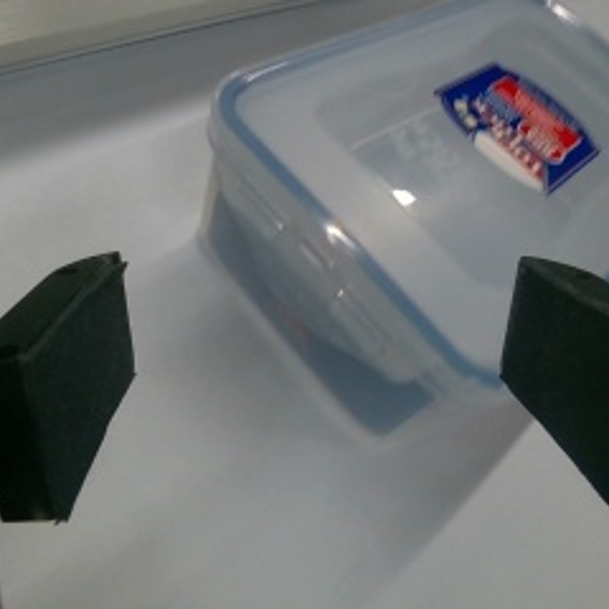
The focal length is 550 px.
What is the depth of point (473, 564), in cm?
17.9
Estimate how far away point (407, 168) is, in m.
0.160
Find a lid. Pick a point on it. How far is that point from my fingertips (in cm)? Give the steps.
Where the fingertips would meet: pixel (331, 314), depth ≈ 11.2 cm
Lid: pixel (478, 145), depth ≈ 17.2 cm
Ahead = object depth - fingertip depth = 17.2 - 11.2 = 6.0 cm
Right of the fingertips ≈ 5.2 cm
Down from the fingertips ≈ -5.2 cm
Straight-line distance = √(ahead² + right² + down²) = √(6.0² + 5.2² + (-5.2)²) = 9.5 cm
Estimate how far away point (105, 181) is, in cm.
21.7
